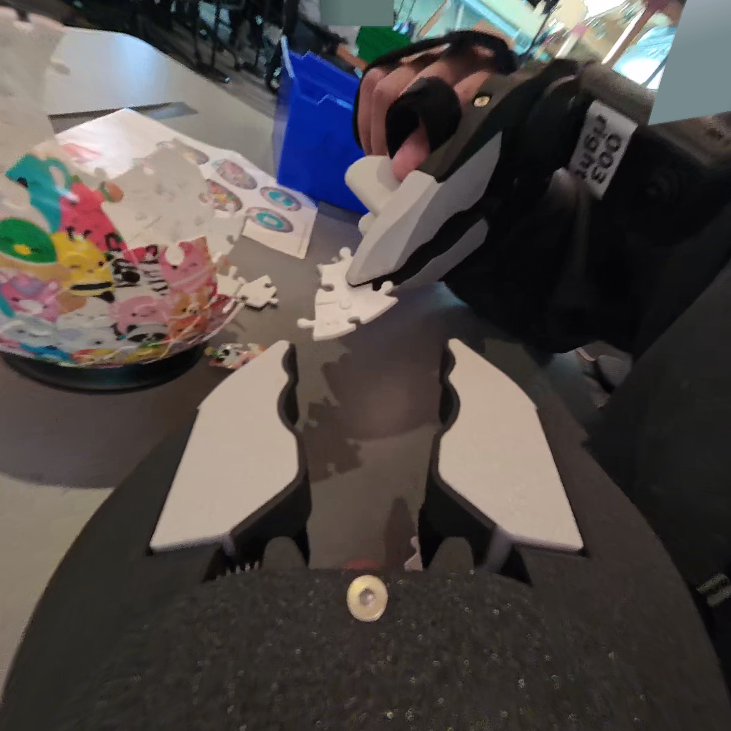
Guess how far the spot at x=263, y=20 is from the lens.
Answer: 294.1 cm
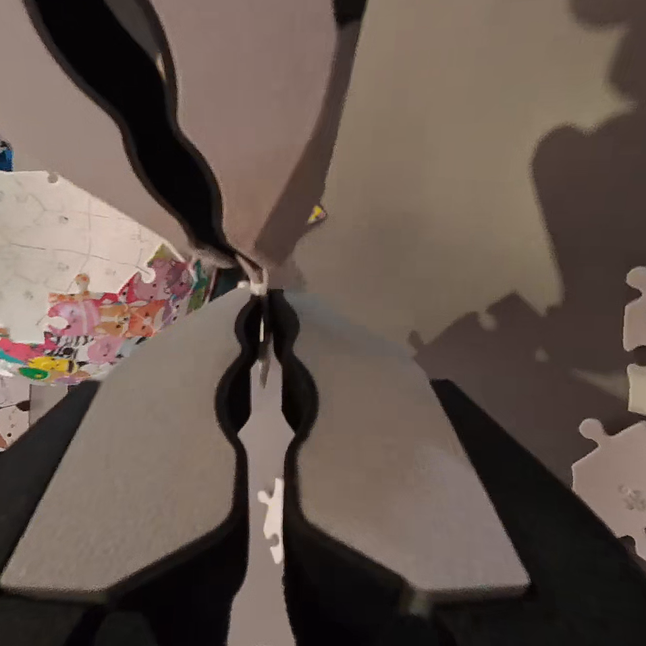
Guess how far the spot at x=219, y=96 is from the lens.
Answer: 7.2 cm
